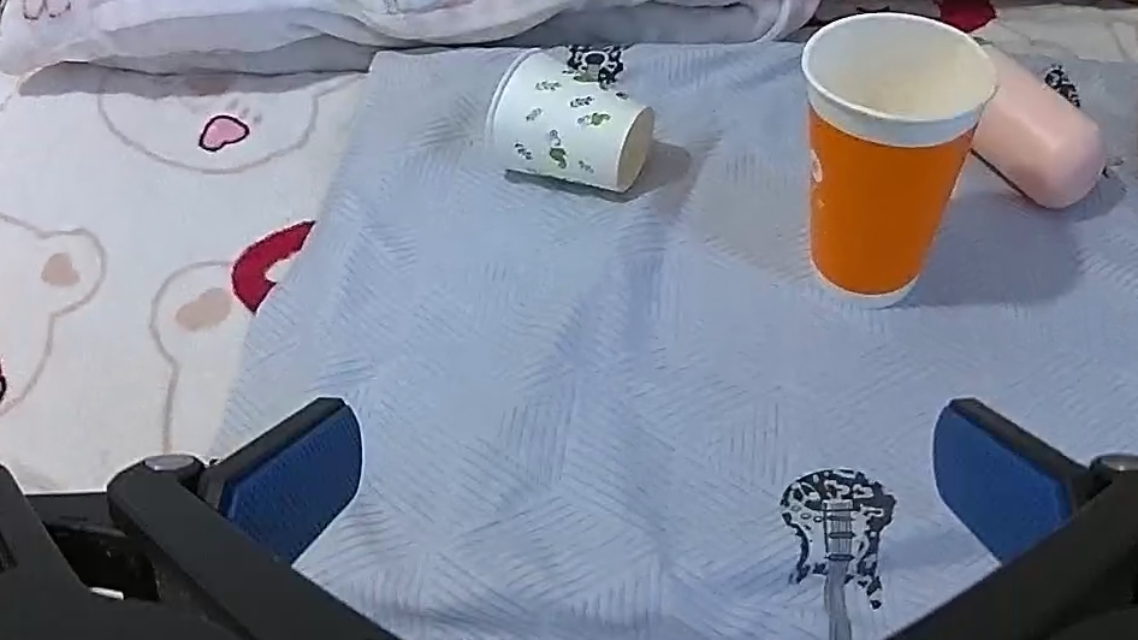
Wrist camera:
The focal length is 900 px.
Question: The orange paper cup at (887, 166) sits toward which compass direction, west or east, if this photo was taken with the camera level and looking north? Format: JSON
Answer: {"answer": "east"}

Question: Seen from the camera, which direction should I sweep my arm to get from the white patterned cup at (570, 136) over to the orange paper cup at (887, 166): left or right? Format: JSON
Answer: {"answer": "right"}

Question: After the wrist spins the camera 360 degrees about its viewing axis, where does the pink cup at (1037, 142) appear, right or left? Format: JSON
Answer: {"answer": "right"}

Question: If the pink cup at (1037, 142) is struck on the side facing away from the white patterned cup at (570, 136), which way does it get knocked from the camera's view, left or right? Format: JSON
Answer: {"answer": "left"}

